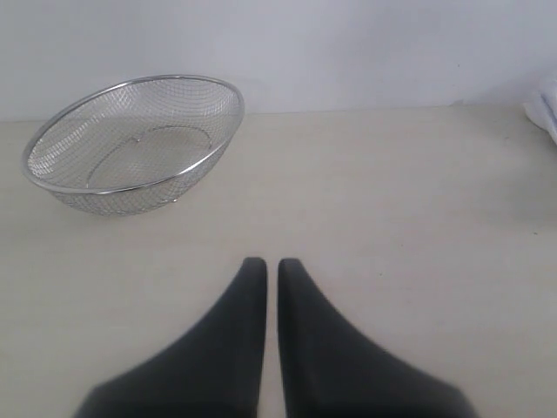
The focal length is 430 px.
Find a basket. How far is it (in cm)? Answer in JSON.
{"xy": [131, 144], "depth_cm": 58.4}
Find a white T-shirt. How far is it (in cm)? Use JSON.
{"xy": [547, 108], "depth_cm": 61.2}
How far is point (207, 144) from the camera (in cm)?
58.3
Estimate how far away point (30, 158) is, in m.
0.459
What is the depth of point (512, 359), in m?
0.314
